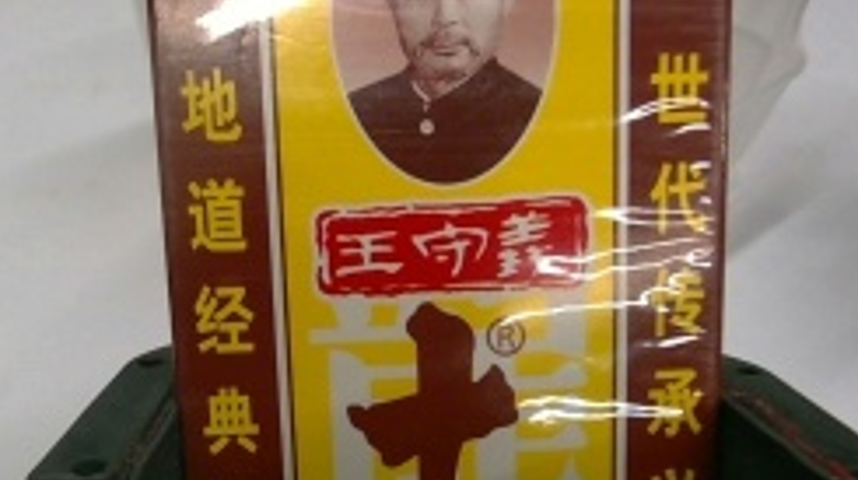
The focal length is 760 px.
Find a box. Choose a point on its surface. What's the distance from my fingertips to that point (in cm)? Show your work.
Where the fingertips would meet: at (429, 404), depth ≈ 11.4 cm
Box: at (443, 99), depth ≈ 7.0 cm
Ahead = object depth - fingertip depth = 7.0 - 11.4 = -4.4 cm
Right of the fingertips ≈ -0.2 cm
Down from the fingertips ≈ -3.1 cm
Total distance = √(ahead² + right² + down²) = √((-4.4)² + (-0.2)² + (-3.1)²) = 5.4 cm
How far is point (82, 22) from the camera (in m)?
0.379
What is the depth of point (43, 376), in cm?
24.1
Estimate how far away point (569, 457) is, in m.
0.076
